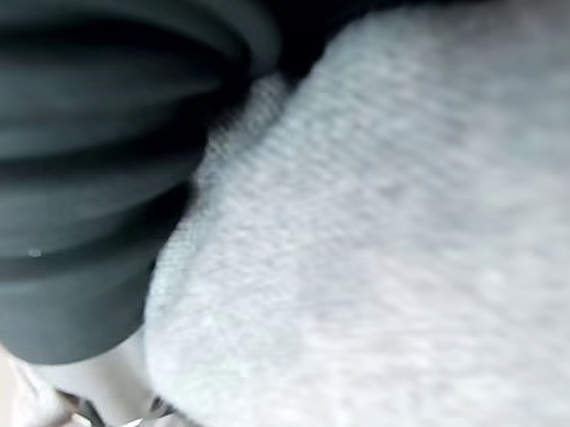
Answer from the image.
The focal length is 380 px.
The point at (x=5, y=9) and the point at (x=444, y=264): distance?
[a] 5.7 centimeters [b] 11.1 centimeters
a
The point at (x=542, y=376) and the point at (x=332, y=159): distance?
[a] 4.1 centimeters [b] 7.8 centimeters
a
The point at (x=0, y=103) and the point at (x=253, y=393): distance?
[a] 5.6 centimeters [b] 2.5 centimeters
a
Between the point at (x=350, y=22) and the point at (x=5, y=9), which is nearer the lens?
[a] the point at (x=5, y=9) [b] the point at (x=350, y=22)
a
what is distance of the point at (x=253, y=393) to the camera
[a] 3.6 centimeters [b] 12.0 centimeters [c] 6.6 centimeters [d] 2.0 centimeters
c
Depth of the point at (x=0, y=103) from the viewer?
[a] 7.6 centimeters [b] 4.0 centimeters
b
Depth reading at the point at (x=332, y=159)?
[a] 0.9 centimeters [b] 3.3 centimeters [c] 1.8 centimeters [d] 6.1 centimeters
d
